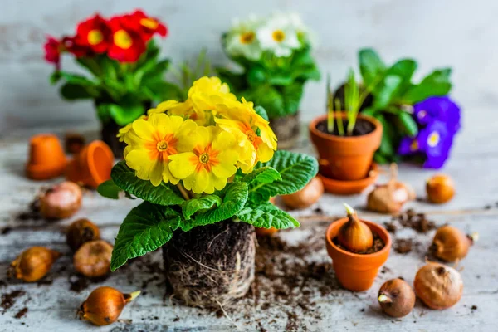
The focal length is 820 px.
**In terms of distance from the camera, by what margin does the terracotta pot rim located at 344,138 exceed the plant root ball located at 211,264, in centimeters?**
17.3cm.

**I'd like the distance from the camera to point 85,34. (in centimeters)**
92.0cm.

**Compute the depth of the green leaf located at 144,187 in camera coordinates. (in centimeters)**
67.6cm.

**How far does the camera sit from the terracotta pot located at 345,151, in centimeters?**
89.3cm.

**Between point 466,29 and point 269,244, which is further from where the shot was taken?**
Point 466,29.

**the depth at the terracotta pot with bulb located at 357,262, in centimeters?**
72.5cm.

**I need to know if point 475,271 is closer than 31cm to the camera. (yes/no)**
No.

